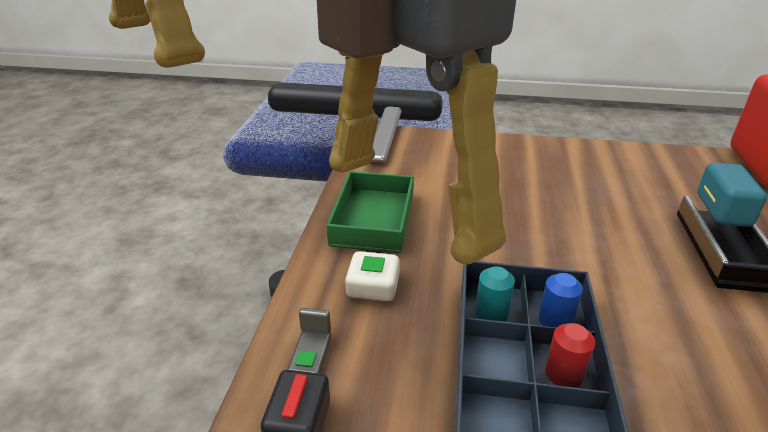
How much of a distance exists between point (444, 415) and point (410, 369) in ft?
0.172

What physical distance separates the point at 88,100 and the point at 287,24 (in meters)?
1.169

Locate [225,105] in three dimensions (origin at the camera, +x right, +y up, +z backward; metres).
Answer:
(-0.854, 0.596, -2.878)

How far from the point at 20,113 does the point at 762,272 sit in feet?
10.657

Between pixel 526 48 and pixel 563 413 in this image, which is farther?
pixel 526 48

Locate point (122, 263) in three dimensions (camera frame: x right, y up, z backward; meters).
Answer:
(-0.864, -0.157, -1.764)

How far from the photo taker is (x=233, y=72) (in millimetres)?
3077

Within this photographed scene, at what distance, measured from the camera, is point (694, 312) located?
523 mm

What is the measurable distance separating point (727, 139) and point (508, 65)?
1.118 metres

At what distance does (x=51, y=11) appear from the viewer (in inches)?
122.19

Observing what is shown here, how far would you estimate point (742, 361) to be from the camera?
0.472 meters

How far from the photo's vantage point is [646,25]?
8.759 feet

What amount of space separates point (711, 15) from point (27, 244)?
3.119 meters

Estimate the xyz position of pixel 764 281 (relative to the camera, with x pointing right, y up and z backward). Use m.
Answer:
(0.385, -0.066, -0.540)

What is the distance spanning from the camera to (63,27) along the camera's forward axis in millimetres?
3148

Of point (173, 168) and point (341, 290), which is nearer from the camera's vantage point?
point (341, 290)

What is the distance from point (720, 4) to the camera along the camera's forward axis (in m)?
2.569

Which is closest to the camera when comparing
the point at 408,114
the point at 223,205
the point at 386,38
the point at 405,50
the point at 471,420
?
the point at 386,38

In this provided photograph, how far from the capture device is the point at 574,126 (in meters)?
2.670

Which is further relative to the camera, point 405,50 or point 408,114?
point 405,50

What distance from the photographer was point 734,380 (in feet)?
1.493

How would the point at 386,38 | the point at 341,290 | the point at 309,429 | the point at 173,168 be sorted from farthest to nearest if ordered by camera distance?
the point at 173,168 → the point at 341,290 → the point at 309,429 → the point at 386,38

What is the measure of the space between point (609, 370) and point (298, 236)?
1548mm
